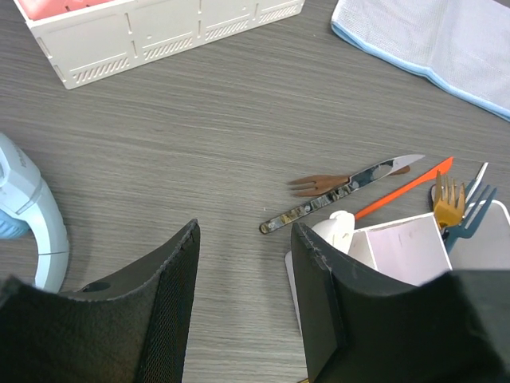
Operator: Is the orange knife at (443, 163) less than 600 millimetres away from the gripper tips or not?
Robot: Yes.
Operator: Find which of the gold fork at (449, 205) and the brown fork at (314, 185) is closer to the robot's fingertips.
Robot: The gold fork.
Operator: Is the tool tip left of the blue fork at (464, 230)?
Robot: Yes.
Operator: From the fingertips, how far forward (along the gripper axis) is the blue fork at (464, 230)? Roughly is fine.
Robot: 47 millimetres.
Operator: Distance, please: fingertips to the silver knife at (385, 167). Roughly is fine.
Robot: 288 millimetres.
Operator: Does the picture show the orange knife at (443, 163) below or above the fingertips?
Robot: Above.
